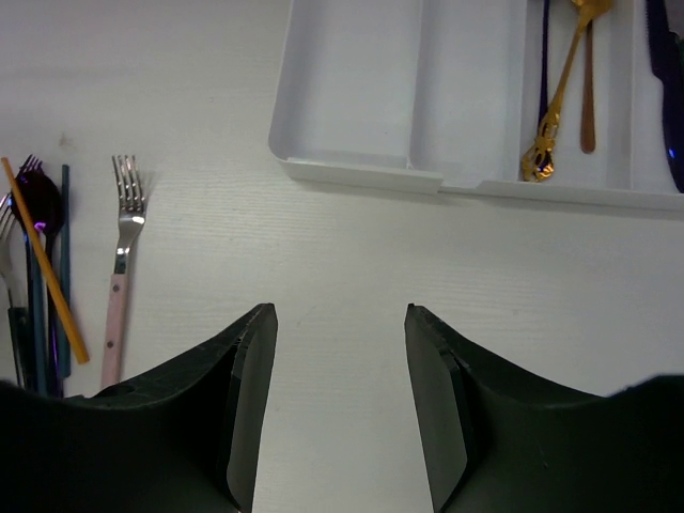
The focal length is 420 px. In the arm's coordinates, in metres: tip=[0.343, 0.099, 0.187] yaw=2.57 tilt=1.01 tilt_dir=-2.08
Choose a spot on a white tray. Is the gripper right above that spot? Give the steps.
White tray: pixel (353, 172)
Spot straight below the gripper: (363, 316)
Offset right in the picture ≈ -0.005 m
Offset up in the picture ≈ 0.106 m
Picture right, in the arm's axes = (cos(yaw), sin(yaw)) = (cos(2.57), sin(2.57)) = (-0.841, 0.541)
Picture up, in the arm's axes = (-sin(yaw), cos(yaw)) = (-0.541, -0.841)
Move = offset right × picture right + offset up × picture up = -0.005 × (-0.841, 0.541) + 0.106 × (-0.541, -0.841) = (-0.053, -0.092) m
Goal = tip + move = (0.343, 0.099) + (-0.053, -0.092) = (0.290, 0.007) m
Length of the move = √((-0.053)² + (-0.092)²) = 0.106 m
Lined up (within 0.02 m)? 0.106 ≥ 0.02, so no
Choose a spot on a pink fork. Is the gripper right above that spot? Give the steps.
Pink fork: pixel (121, 278)
Spot straight below the gripper: (363, 316)
Offset right in the picture ≈ -0.201 m
Offset up in the picture ≈ 0.031 m
Picture right, in the arm's axes = (cos(yaw), sin(yaw)) = (cos(2.57), sin(2.57)) = (-0.841, 0.541)
Picture up, in the arm's axes = (-sin(yaw), cos(yaw)) = (-0.541, -0.841)
Move = offset right × picture right + offset up × picture up = -0.201 × (-0.841, 0.541) + 0.031 × (-0.541, -0.841) = (0.152, -0.135) m
Goal = tip + move = (0.343, 0.099) + (0.152, -0.135) = (0.495, -0.036) m
Length of the move = √(0.152² + (-0.135)²) = 0.203 m
Lined up (within 0.02 m)? 0.203 ≥ 0.02, so no
